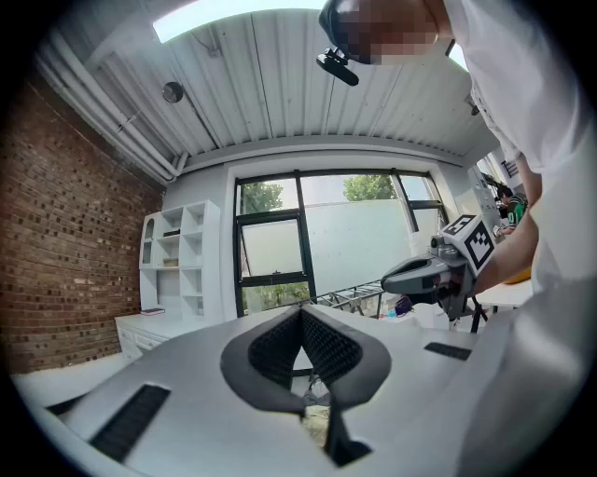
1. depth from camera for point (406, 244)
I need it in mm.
1768mm.
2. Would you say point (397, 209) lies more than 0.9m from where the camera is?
Yes.
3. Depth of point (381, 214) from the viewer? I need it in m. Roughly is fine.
1.86m.
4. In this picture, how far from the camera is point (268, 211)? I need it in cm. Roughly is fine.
189cm.
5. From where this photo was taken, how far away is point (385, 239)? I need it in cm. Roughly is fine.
178cm.
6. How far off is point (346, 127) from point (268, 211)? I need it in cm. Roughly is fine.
157cm.
